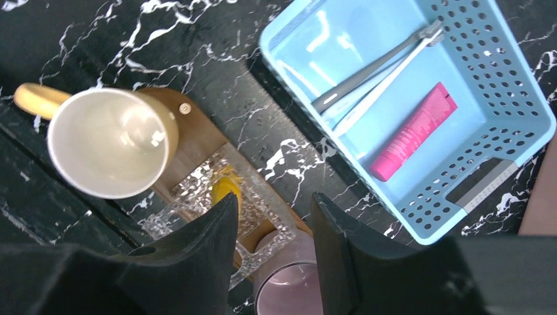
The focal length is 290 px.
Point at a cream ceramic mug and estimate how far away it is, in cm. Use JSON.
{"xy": [113, 127], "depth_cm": 26.9}
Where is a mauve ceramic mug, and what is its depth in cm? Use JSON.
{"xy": [287, 291], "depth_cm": 34.4}
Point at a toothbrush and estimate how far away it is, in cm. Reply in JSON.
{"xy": [435, 36], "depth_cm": 34.5}
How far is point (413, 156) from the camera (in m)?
0.390
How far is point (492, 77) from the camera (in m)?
0.338
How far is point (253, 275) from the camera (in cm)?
28.1
